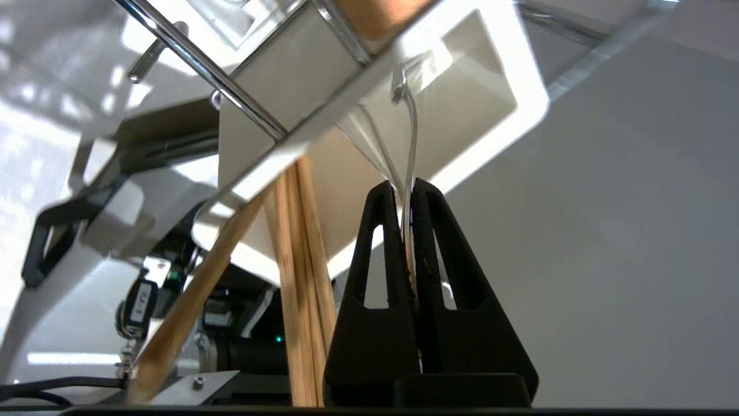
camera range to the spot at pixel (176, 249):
0.537 metres.
